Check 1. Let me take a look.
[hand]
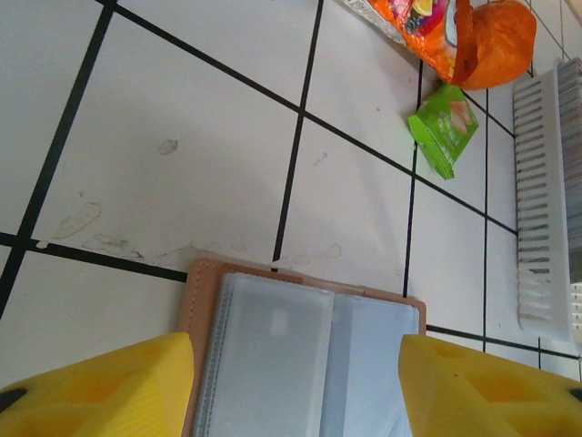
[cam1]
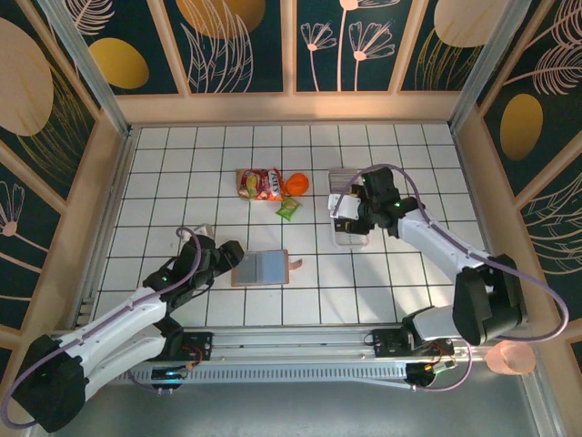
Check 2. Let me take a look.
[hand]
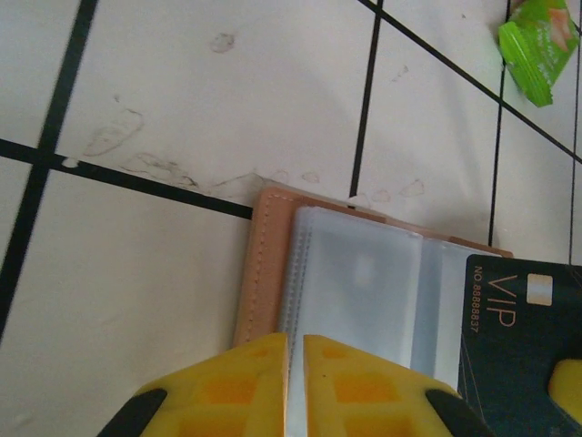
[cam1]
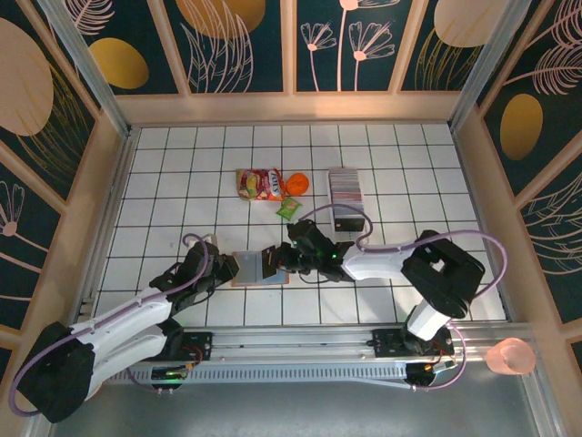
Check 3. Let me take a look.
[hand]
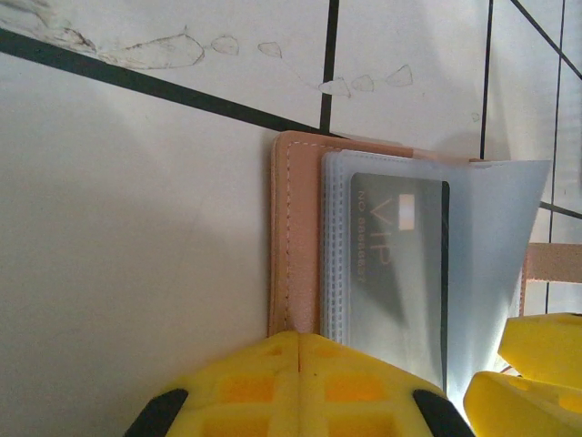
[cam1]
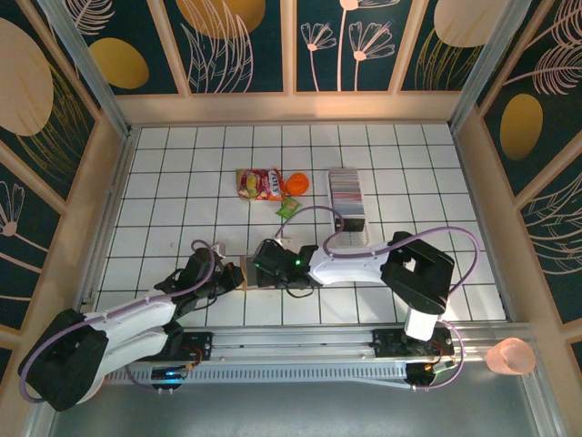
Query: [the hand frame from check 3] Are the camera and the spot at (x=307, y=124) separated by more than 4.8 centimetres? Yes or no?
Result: Yes
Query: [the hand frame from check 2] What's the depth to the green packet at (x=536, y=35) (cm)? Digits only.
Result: 19.9
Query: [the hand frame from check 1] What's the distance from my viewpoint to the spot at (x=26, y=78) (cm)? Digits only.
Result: 12.5
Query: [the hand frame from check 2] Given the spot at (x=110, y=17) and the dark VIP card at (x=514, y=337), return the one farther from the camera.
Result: dark VIP card at (x=514, y=337)
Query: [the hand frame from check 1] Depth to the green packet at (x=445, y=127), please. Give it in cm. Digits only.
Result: 25.3
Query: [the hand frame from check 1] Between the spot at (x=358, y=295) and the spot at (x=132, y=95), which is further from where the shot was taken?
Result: spot at (x=358, y=295)
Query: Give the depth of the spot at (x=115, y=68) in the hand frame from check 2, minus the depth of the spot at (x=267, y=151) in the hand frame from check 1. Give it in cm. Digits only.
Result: -8.3
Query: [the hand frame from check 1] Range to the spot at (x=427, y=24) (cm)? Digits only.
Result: 21.9
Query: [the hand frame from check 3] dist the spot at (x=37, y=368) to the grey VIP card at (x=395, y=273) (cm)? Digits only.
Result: 9.5
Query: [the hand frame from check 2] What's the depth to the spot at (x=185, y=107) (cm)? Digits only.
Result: 10.7
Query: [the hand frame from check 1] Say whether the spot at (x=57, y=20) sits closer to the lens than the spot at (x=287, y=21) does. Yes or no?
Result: Yes
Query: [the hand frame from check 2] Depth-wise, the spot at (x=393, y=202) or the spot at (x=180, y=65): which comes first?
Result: spot at (x=180, y=65)
